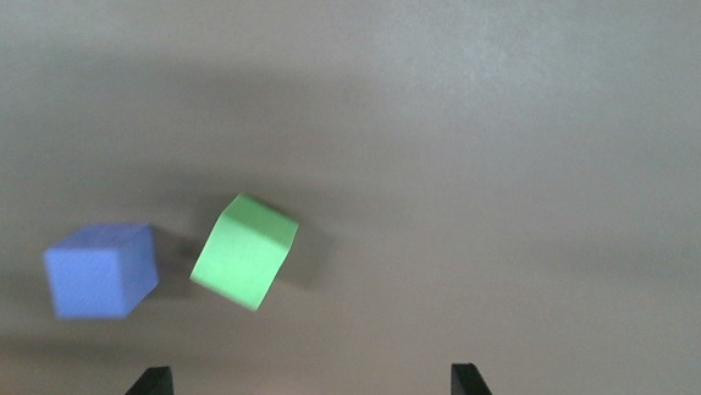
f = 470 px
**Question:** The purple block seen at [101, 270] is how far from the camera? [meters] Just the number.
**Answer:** 0.372

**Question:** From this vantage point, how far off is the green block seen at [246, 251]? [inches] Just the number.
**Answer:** 14.4

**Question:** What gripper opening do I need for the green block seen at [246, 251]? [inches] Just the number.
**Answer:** 2.3

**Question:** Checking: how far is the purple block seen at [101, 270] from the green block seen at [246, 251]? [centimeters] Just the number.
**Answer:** 11.7

